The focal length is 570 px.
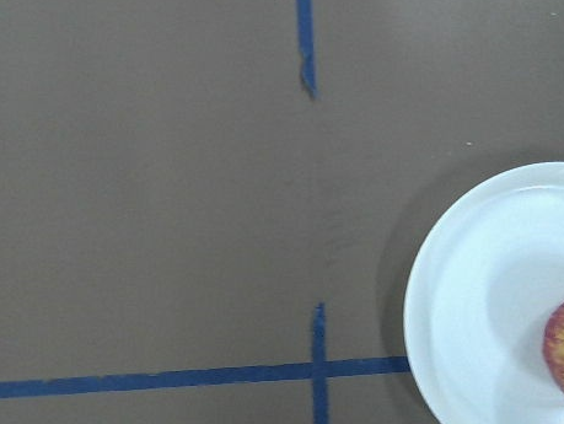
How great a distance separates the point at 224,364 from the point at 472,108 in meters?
0.23

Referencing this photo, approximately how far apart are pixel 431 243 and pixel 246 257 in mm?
116

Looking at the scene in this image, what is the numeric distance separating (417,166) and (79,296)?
0.23 meters

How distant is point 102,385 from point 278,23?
253 mm

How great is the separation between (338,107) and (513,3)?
5.30 inches

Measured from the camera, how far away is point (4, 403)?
0.35 m

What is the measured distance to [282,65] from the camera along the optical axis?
1.207ft

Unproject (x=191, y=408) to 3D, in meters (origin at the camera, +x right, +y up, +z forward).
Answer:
(-0.056, -0.120, 0.351)

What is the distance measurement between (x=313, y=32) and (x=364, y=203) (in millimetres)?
116

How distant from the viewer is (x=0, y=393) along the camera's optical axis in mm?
352

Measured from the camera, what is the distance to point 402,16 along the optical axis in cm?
37.0

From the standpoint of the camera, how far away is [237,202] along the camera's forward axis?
362mm

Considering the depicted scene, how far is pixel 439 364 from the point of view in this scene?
0.35 m

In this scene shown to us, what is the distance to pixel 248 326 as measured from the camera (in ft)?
1.17

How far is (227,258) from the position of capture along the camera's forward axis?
0.36 meters

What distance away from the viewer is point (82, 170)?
1.190 feet

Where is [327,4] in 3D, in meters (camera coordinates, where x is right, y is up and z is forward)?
(0.030, 0.135, 0.371)

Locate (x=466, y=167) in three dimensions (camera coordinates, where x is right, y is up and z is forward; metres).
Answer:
(0.119, 0.029, 0.365)
